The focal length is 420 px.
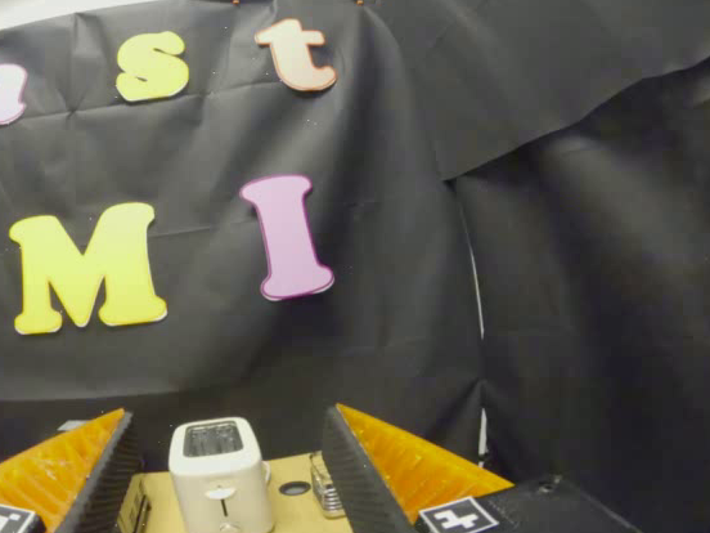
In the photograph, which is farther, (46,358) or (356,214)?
(356,214)

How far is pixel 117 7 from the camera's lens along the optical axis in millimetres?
866

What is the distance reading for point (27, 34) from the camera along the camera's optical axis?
29.50 inches

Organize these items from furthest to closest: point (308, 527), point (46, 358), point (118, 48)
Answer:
point (118, 48)
point (46, 358)
point (308, 527)

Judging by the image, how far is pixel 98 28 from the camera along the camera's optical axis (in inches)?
33.10

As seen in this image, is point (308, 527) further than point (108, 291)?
No

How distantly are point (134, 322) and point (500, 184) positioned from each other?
90.7 cm

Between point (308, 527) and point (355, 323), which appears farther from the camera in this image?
point (355, 323)

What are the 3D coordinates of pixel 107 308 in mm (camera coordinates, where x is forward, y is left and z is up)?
(786, 534, -111)

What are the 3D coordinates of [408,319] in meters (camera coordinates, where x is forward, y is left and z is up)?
(1.019, -0.137, -0.147)

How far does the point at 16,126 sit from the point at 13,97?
118 millimetres

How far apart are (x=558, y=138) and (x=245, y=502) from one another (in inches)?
34.20

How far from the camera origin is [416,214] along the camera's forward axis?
3.455 feet

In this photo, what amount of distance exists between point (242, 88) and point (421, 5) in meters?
0.587

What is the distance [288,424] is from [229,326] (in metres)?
0.300

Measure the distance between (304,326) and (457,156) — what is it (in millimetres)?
610

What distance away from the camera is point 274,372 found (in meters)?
0.904

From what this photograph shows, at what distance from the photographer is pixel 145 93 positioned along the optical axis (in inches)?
34.65

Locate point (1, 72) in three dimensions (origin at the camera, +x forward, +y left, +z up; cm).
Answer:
(71.8, 92.7, 64.0)

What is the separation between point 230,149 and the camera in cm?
93.0

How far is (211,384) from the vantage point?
0.849 metres

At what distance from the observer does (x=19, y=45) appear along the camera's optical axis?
29.27 inches

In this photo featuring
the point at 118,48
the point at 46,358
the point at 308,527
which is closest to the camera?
the point at 308,527
